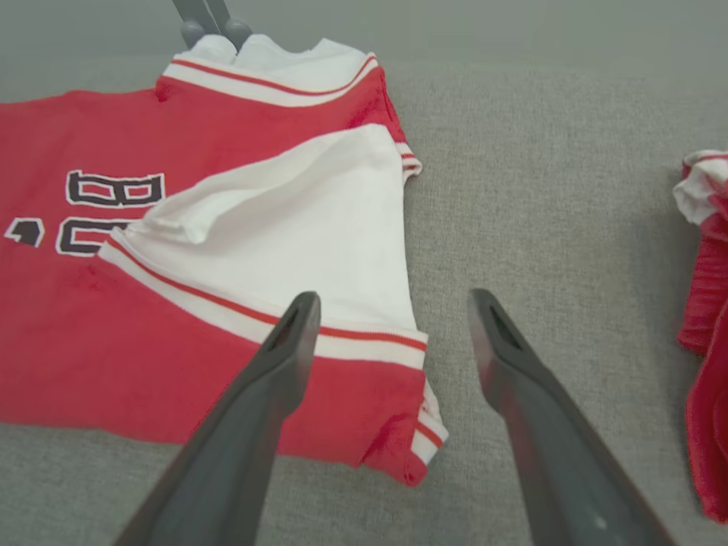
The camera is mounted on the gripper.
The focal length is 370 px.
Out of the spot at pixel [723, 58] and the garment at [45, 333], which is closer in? The garment at [45, 333]
